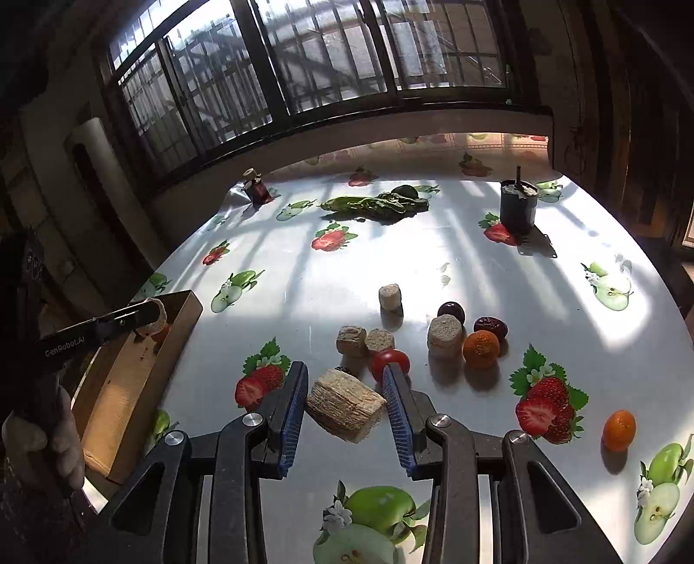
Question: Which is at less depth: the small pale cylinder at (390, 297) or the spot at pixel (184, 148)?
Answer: The small pale cylinder at (390, 297).

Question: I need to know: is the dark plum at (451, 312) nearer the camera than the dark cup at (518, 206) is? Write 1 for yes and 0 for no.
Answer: 1

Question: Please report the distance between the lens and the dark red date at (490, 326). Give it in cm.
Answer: Around 20.6 cm.

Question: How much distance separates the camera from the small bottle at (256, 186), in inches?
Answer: Around 25.4 in.

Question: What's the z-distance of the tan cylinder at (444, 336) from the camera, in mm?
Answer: Around 203 mm.

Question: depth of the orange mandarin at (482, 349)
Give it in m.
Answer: Around 0.188 m.

